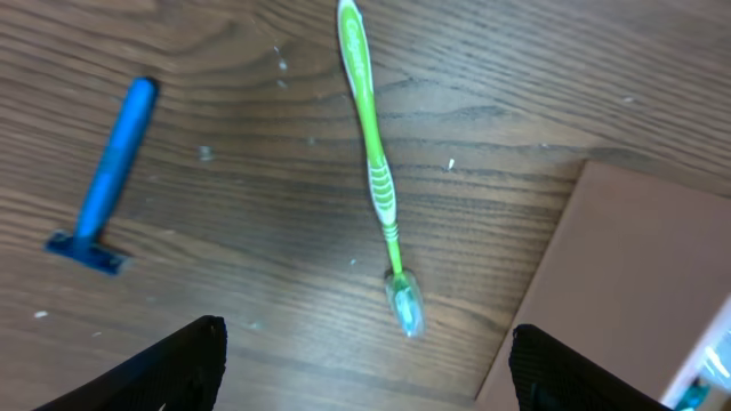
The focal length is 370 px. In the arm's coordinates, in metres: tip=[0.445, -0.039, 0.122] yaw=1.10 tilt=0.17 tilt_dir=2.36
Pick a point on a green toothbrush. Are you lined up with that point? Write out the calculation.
Green toothbrush: pixel (402, 289)
Spot straight below the gripper: (354, 202)
Offset right in the image ≈ 0.028 m
Offset up in the image ≈ -0.050 m
Image right, in the arm's axes = (cos(yaw), sin(yaw)) = (cos(1.10), sin(1.10)) = (0.454, 0.891)
Image up, in the arm's axes = (-sin(yaw), cos(yaw)) = (-0.891, 0.454)
Move = offset right × image right + offset up × image up = 0.028 × (0.454, 0.891) + (-0.050) × (-0.891, 0.454) = (0.057, 0.002) m
New position = tip + move = (0.445, -0.039) + (0.057, 0.002) = (0.502, -0.037) m
Length of the move = √(0.057² + 0.002²) = 0.057 m
Lined up (within 0.02 m)? 0.057 ≥ 0.02, so no
